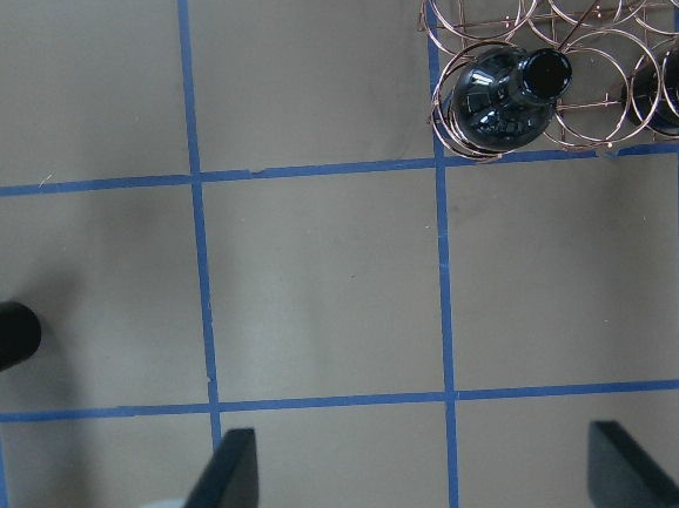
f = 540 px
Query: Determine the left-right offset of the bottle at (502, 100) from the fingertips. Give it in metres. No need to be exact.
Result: right 0.07
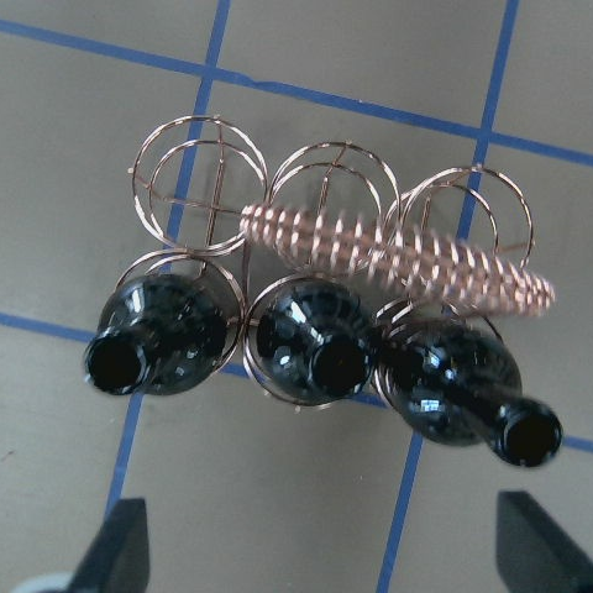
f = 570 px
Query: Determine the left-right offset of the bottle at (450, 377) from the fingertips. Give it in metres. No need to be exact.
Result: right 0.08
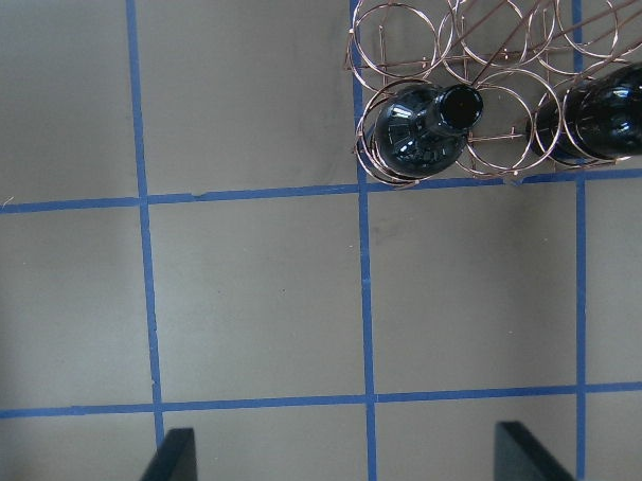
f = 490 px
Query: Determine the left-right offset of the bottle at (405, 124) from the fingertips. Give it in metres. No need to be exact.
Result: right 0.06
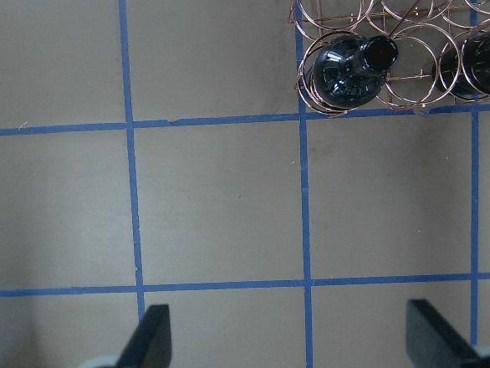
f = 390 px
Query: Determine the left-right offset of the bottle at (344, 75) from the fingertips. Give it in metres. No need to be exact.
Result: right 0.07
